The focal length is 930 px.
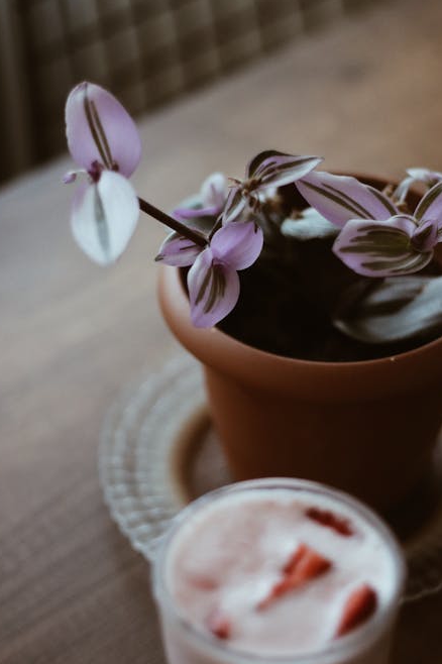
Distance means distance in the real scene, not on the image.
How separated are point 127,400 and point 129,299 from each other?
0.36 ft

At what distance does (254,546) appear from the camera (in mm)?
364

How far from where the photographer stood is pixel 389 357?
409mm

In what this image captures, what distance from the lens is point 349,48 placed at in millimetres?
957

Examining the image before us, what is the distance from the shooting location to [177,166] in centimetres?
81

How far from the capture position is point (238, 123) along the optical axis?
86cm

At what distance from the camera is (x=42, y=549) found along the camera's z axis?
52cm

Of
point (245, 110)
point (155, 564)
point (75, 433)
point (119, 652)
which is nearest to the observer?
point (155, 564)

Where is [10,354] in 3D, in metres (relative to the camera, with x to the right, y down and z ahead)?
(-0.15, 0.02, 0.65)

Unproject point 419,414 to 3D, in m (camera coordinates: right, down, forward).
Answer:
(0.10, 0.04, 0.45)

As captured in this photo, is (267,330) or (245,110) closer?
(267,330)

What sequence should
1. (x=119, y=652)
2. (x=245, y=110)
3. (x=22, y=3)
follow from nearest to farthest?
(x=119, y=652) → (x=245, y=110) → (x=22, y=3)

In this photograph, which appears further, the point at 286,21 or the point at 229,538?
the point at 286,21

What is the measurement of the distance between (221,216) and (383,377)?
100 mm

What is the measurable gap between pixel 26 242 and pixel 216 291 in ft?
1.32

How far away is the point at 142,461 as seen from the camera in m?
0.56

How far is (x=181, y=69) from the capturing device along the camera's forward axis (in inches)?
54.1

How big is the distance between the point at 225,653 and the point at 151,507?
20cm

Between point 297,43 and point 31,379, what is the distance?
1.76 ft

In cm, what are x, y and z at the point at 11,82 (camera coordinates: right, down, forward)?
(-28, -34, 124)

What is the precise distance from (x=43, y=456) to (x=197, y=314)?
23 cm

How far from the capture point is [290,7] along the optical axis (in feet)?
4.64

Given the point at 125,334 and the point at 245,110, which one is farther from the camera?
the point at 245,110
